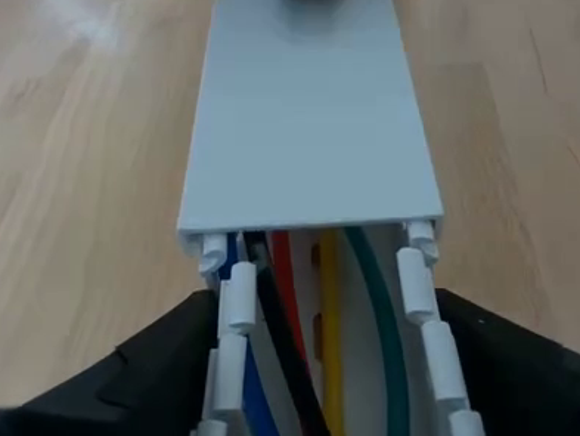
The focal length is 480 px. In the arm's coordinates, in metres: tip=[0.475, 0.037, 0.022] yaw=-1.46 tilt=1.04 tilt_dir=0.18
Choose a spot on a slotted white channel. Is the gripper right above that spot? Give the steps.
Slotted white channel: pixel (443, 365)
Spot straight below the gripper: (329, 310)
Gap right in the picture: about 0.020 m
Gap up in the picture: about -0.021 m
Picture right, in the arm's axes = (cos(yaw), sin(yaw)) = (cos(-1.46), sin(-1.46)) = (0.111, -0.994)
Picture up, in the arm's axes = (-sin(yaw), cos(yaw)) = (0.994, 0.111)
Move = gap right * picture right + gap up * picture up = 0.020 * (0.111, -0.994) + (-0.021) * (0.994, 0.111) = (-0.019, -0.022) m
Target = tip + move = (0.475, 0.037) + (-0.019, -0.022) = (0.456, 0.015) m
Distance to move = sqrt((-0.019)^2 + (-0.022)^2) = 0.029 m
Lined up (within 0.02 m)? 0.029 >= 0.02, so no
